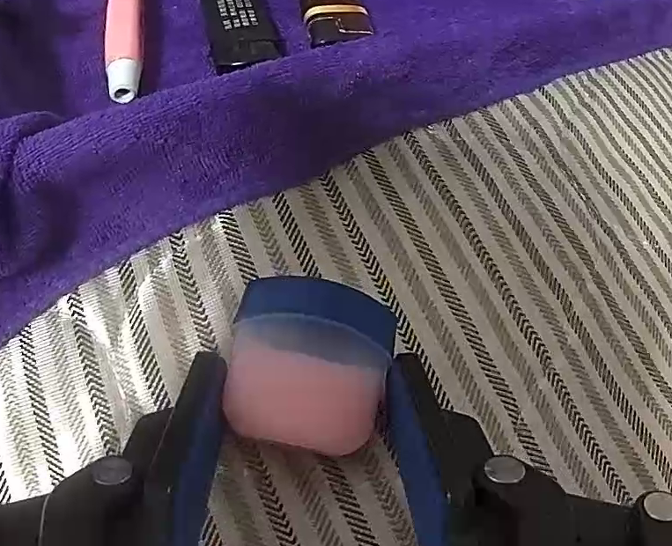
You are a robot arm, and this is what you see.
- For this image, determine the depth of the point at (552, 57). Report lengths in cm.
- ~17.3cm
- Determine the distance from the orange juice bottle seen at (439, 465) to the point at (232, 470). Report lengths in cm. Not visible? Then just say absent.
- absent
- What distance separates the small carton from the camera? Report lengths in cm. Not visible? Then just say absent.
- absent
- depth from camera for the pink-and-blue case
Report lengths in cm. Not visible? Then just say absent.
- ~11.1cm
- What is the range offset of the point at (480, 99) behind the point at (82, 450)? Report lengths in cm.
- ~5.8cm
